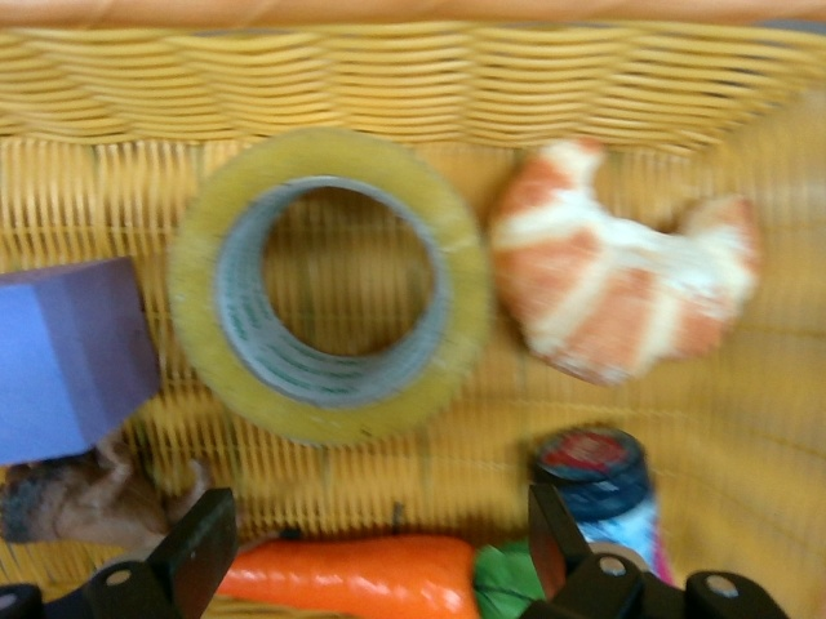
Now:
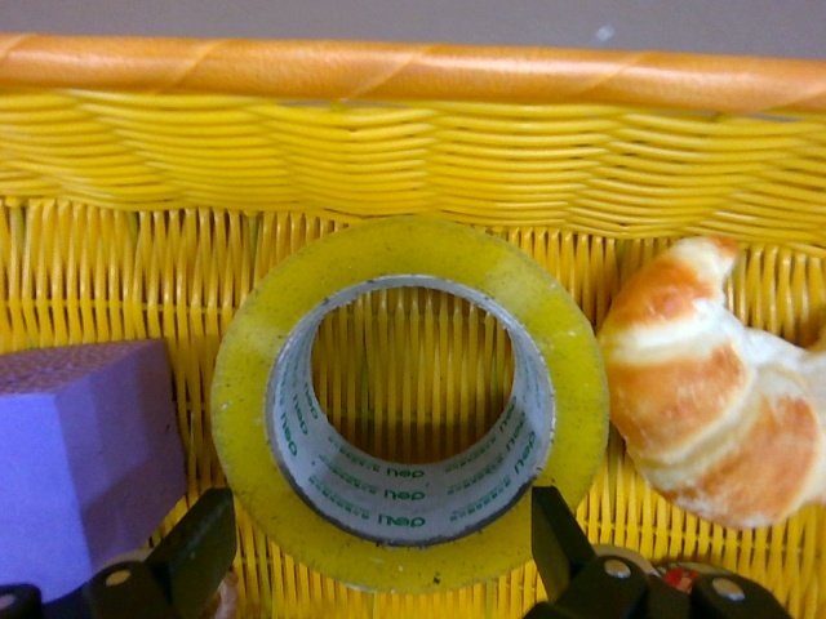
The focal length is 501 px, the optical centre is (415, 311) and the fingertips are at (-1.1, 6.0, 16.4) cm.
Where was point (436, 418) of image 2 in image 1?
[367, 315]
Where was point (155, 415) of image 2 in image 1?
[125, 320]
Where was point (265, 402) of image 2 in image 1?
[211, 292]
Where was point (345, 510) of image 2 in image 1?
[290, 383]
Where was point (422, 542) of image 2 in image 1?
[353, 404]
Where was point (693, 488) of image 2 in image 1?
[563, 349]
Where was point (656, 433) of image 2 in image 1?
[530, 304]
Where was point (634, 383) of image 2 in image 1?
[509, 263]
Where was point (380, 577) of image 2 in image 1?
[319, 432]
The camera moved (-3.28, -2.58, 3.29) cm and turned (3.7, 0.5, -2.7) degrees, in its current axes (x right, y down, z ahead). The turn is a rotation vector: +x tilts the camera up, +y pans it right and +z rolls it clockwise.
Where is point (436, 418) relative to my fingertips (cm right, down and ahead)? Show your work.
Same point in image 1: (367, 315)
Lens distortion: small
Corrected for the turn = (367, 315) rotated by (-3.7, -0.5, 2.7) degrees = (362, 345)
Shift in x = 362 - 436 = -74 px
Pixels from centre = 362 - 415 = -53 px
Depth = (focal length * move right - pixels from centre * move ahead) / shift = (501 * (-3.28) - (-53) * 3.29) / (-74) = (-1643.28 - (-174.37)) / (-74) = -1468.91 / (-74) = 19.9 cm
Right of the camera = (x - centre x) * depth / focal length = (436 - 415) * 19.9 / 501 = 0.8 cm
Down from the camera = (y - centre y) * depth / focal length = (418 - 311) * 19.9 / 501 = 4.3 cm
Offset = (right, down, depth) - fingertips = (0.8, 4.3, 19.9) - (-1.1, 6.0, 16.4) = (1.9, -1.7, 3.5) cm
If I closed now, would that point be between the fingertips? no
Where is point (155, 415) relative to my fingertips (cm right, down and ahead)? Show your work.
Same point in image 1: (125, 320)
Lens distortion: small
Corrected for the turn = (125, 320) rotated by (-3.7, -0.5, 2.7) degrees = (118, 339)
Shift in y = 339 - 415 = -76 px
Pixels from centre = 339 - 311 = 28 px
Depth = (focal length * move down - pixels from centre * move ahead) / shift = (501 * (-2.58) - 28 * 3.29) / (-76) = (-1292.58 - 92.12) / (-76) = -1384.7 / (-76) = 18.2 cm
Right of the camera ~ -9.6 cm
Down from the camera ~ 3.8 cm
Offset = (right, down, depth) - fingertips = (-9.6, 3.8, 18.2) - (-1.1, 6.0, 16.4) = (-8.5, -2.2, 1.8) cm
If I closed now, would that point be between the fingertips? no
